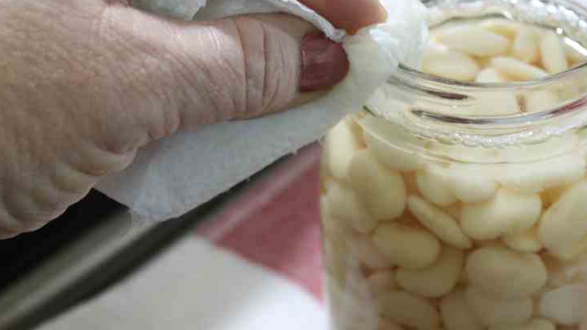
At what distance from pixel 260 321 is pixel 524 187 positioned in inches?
7.0

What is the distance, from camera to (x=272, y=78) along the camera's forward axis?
30cm

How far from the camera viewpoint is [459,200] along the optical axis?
343 mm

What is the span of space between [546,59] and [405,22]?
0.08 metres

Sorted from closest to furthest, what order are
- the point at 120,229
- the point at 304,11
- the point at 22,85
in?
the point at 22,85 → the point at 304,11 → the point at 120,229

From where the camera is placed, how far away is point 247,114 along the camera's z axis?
31 cm

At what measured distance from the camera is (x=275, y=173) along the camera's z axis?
1.83ft

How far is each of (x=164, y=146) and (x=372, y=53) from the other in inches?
2.8

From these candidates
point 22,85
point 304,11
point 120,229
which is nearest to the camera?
point 22,85

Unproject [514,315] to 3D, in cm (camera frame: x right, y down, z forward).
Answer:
(8, 5, 35)

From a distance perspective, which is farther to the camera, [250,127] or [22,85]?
[250,127]

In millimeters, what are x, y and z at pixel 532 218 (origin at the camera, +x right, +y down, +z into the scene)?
(79, 18, 340)

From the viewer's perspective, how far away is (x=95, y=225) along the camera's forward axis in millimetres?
513

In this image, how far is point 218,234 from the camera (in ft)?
1.71

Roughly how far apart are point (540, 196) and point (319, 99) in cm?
8

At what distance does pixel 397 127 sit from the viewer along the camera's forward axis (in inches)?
14.1

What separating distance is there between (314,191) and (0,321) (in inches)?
6.8

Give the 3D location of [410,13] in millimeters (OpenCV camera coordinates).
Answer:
(39, -50, 339)

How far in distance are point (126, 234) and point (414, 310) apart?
19 cm

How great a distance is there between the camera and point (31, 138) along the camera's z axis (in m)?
0.27

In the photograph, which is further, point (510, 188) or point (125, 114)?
point (510, 188)

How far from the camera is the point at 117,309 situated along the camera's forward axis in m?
0.48
